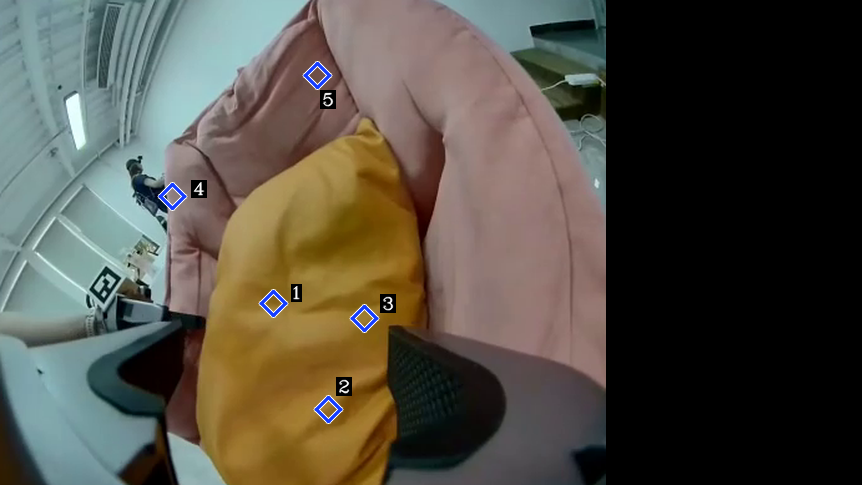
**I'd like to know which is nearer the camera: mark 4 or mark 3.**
Mark 3.

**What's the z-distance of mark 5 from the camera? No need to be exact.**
9 in.

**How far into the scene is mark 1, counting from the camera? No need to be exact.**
7 in.

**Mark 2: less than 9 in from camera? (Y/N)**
Y.

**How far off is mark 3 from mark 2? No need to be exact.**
3 in.

